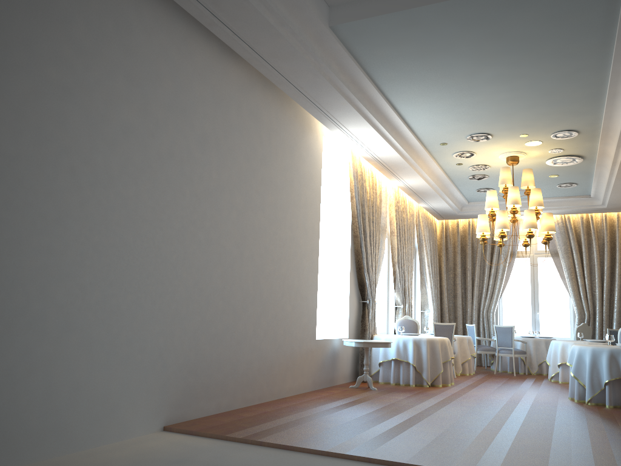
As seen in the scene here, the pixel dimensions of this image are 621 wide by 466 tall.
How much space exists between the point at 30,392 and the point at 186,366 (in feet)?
5.85

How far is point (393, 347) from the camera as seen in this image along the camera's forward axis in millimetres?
9437

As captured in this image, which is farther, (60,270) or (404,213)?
(404,213)

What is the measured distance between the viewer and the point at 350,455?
435cm

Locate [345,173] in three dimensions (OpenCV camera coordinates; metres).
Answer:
(0.66, -1.11, 10.11)

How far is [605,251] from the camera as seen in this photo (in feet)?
44.9

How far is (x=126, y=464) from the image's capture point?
3971mm

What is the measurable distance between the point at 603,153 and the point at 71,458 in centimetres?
972

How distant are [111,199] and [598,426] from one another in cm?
570

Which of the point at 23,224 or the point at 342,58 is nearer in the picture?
the point at 23,224

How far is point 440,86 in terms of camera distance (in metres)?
7.45

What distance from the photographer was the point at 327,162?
33.8 feet

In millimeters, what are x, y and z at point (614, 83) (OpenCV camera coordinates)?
(3984, -1958, 7046)

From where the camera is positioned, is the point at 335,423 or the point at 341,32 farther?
the point at 341,32

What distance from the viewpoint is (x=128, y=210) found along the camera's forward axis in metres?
4.86

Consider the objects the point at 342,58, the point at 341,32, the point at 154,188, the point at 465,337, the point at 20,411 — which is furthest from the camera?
the point at 465,337

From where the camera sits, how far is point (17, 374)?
3.83 metres

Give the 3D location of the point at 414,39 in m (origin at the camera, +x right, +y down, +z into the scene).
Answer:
(1.21, -2.24, 6.25)

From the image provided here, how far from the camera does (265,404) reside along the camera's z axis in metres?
6.73

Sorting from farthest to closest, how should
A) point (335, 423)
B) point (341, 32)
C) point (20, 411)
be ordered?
point (341, 32) → point (335, 423) → point (20, 411)

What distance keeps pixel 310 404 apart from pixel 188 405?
1890 millimetres

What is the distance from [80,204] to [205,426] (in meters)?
2.44

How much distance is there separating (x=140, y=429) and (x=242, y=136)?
3526 millimetres
